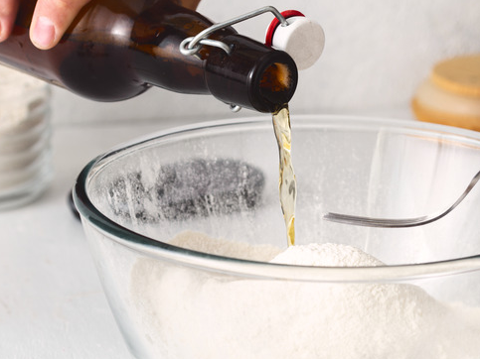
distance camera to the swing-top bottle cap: 0.510 metres.
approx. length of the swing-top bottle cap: 0.027 metres.
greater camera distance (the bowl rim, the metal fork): The metal fork.
